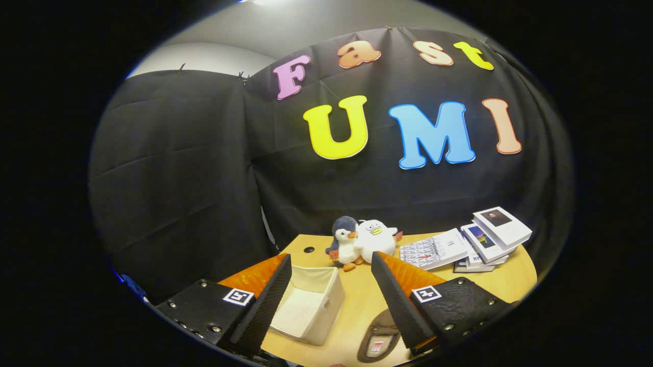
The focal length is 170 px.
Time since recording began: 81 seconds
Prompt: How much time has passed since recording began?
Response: 81 seconds

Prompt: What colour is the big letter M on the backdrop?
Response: Light blue

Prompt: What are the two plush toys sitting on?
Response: A light wooden table

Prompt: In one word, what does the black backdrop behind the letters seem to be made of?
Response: Fabric

Prompt: Looking at this photo, what's the depth of the wooden counter at [356, 306], in m?
Response: 0.379 metres

Prompt: Using depth, how far is the wooden counter at [356, 306] from the spot at pixel [386, 80], in m?
Response: 0.983 metres

